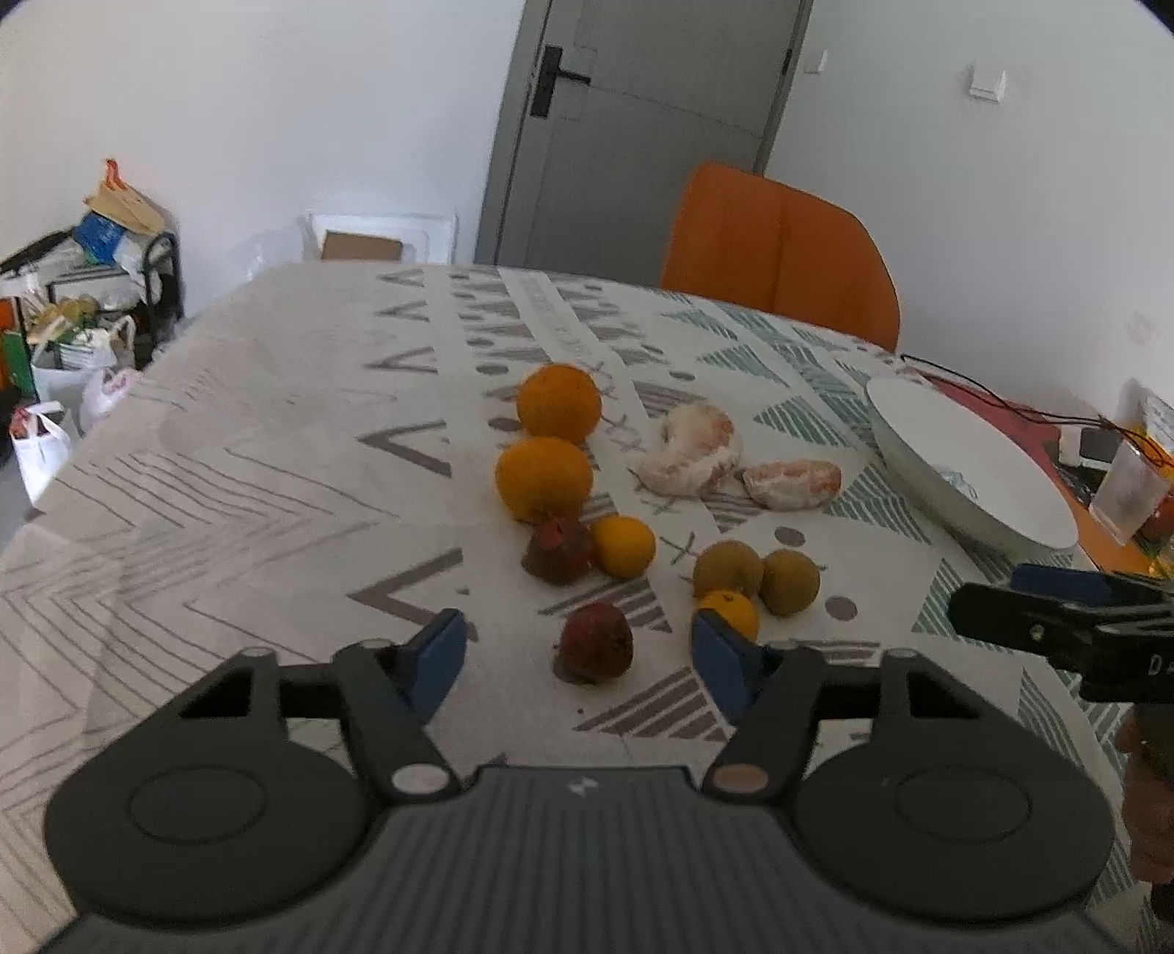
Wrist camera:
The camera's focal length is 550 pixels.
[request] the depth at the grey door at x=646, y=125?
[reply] 142.5 cm
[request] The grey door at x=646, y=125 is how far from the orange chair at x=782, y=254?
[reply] 96.5 cm
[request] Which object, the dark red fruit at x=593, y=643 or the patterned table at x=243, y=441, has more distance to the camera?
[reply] the patterned table
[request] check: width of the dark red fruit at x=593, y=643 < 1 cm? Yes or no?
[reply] no
